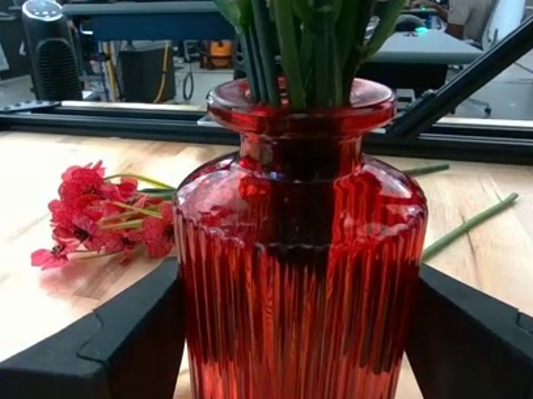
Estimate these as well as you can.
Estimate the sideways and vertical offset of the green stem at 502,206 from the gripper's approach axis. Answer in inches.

Right 7.1 inches and down 2.3 inches.

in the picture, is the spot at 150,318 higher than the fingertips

No.

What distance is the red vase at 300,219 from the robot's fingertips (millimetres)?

38 millimetres.

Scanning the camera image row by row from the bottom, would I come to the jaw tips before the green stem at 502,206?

Yes.

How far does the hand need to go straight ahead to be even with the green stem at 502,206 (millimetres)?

208 millimetres.

